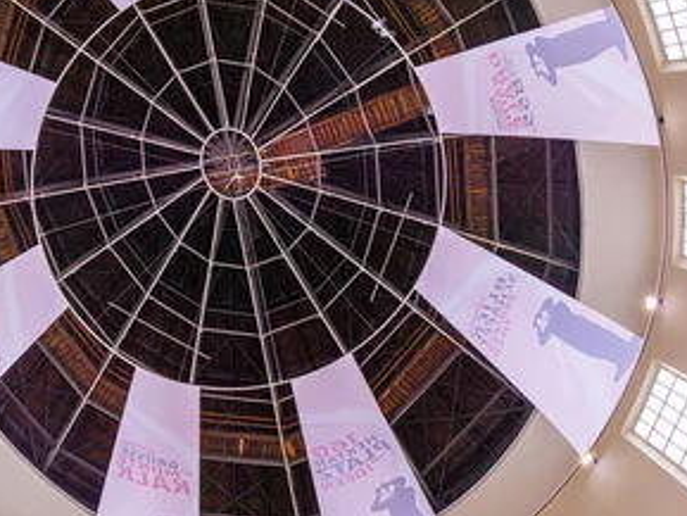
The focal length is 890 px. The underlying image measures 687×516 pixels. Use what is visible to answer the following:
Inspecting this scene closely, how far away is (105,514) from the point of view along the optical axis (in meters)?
18.0

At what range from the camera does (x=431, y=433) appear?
2509 cm

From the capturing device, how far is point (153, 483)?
60.4ft

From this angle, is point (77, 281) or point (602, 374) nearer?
point (602, 374)

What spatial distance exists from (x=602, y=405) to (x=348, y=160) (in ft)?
31.6

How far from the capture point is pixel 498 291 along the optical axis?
18.2 meters

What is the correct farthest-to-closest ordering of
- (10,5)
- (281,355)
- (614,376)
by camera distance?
(281,355), (10,5), (614,376)

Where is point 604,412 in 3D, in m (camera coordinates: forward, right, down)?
(18.05, 5.02, 2.98)

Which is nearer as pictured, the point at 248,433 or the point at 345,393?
the point at 345,393

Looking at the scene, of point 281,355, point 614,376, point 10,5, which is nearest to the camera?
point 614,376

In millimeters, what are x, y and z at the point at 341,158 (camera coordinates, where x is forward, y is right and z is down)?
(23854, -94, -2690)

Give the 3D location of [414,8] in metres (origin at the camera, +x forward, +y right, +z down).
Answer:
(22.72, 1.79, -6.39)

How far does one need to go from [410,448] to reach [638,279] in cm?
811

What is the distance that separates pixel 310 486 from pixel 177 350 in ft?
17.5

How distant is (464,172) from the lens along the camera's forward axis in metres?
23.6

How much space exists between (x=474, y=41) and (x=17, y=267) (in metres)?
12.3

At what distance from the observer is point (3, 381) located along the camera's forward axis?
23.0m

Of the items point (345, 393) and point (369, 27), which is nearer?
point (345, 393)

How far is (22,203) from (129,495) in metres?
9.07

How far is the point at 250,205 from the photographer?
78.4 ft

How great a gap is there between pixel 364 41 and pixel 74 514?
47.3 feet

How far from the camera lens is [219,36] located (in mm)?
24579

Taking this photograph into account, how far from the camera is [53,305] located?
18.6 meters
